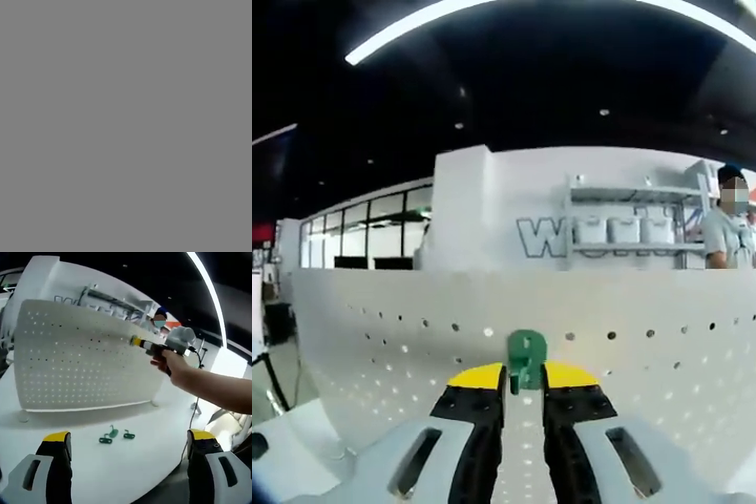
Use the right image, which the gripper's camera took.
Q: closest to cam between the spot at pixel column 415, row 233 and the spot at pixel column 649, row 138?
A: The spot at pixel column 649, row 138
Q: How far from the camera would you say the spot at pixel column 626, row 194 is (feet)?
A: 6.5 feet
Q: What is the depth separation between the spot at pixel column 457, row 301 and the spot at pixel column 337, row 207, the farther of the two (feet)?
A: 13.5 feet
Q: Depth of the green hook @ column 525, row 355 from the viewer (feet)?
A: 0.4 feet
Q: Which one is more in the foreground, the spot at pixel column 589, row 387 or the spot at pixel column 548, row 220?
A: The spot at pixel column 589, row 387
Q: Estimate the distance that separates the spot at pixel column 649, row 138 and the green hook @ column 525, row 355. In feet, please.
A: 9.8 feet
